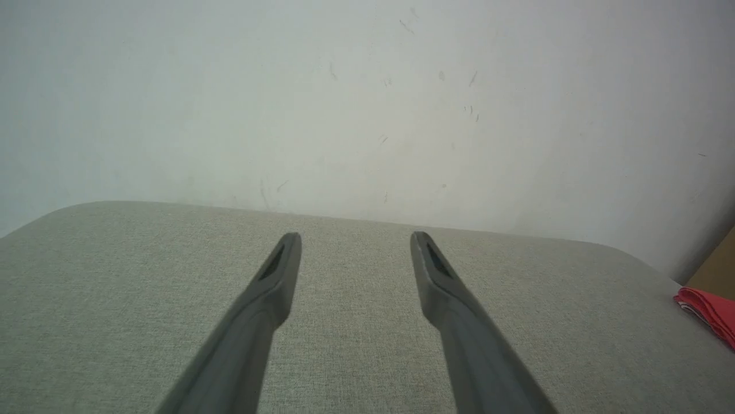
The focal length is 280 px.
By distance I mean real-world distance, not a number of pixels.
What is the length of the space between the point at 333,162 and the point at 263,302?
0.523 m

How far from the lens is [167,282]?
0.921 ft

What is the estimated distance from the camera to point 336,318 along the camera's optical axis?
0.267m

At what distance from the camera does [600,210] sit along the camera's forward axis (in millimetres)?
703

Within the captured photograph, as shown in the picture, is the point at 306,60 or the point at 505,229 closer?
the point at 306,60

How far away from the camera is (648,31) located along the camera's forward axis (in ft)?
1.699

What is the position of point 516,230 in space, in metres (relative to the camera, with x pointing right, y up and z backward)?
(0.381, -0.077, -0.706)

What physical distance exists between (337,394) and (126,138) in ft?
1.956

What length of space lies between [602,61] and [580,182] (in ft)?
0.881

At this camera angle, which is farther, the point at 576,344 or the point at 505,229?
the point at 505,229

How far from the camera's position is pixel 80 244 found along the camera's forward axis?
323 millimetres

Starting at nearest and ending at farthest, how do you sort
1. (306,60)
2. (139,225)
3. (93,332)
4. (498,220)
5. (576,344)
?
(93,332) → (576,344) → (139,225) → (306,60) → (498,220)

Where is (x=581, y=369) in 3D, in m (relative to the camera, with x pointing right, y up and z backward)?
(0.204, -0.159, -0.255)

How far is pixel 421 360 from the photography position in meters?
0.240

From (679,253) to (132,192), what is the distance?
1.468 meters

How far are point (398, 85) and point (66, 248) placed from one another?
0.535m

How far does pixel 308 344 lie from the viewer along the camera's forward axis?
0.239 metres

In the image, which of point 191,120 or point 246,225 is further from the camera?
point 191,120

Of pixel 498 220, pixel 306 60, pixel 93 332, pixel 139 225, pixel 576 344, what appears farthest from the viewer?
pixel 498 220

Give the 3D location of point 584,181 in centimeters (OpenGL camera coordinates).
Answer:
(52.6, 4.3, -66.1)

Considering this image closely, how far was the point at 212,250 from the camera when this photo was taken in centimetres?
34.0

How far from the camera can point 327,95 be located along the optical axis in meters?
0.524

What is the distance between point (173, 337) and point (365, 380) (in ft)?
0.523
